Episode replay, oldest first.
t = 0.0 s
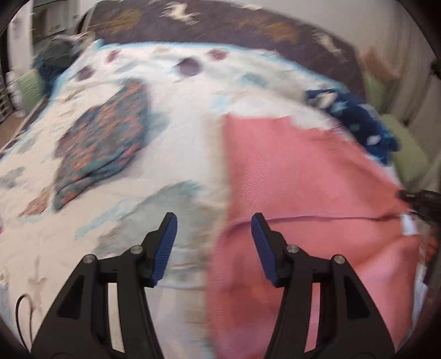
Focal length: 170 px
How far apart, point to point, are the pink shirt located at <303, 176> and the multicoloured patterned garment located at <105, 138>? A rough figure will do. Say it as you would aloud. Three hundred one millimetres
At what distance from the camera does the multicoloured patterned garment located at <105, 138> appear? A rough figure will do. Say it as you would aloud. Two hundred thirty-two millimetres
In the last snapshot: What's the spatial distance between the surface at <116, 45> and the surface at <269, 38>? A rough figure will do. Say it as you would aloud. Eight hundred twenty-seven millimetres
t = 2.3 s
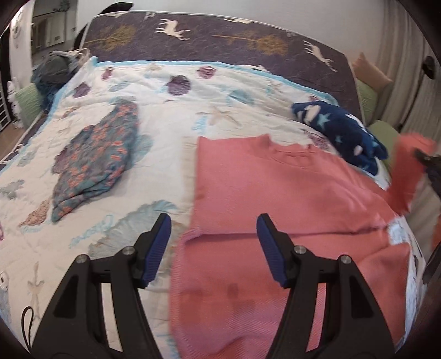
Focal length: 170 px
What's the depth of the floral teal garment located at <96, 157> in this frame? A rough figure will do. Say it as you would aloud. Two hundred fifty-eight millimetres
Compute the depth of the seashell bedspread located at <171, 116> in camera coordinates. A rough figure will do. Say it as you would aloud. Three hundred sixty-seven millimetres
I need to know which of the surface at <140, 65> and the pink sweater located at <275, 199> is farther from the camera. The surface at <140, 65>
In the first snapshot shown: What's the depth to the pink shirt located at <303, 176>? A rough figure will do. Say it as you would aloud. One hundred ninety-six millimetres
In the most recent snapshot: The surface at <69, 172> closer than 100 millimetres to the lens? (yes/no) No
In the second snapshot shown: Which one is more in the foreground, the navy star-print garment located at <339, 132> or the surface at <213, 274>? The surface at <213, 274>
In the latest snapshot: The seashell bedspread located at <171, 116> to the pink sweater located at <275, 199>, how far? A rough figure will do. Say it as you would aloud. Two hundred ninety millimetres
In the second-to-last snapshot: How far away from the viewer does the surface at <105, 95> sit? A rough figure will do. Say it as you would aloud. Four hundred thirteen millimetres
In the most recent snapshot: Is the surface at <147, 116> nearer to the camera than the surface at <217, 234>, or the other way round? The surface at <217, 234>
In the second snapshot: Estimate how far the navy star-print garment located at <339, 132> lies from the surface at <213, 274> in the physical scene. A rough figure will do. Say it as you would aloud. Four hundred twenty millimetres
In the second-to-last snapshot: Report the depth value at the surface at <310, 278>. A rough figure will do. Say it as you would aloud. Fifty-three millimetres
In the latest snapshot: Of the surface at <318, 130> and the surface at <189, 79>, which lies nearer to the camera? The surface at <318, 130>
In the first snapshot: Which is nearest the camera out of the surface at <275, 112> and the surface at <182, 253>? The surface at <182, 253>
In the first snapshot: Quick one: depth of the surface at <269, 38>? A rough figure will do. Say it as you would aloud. Six hundred fifty-six millimetres
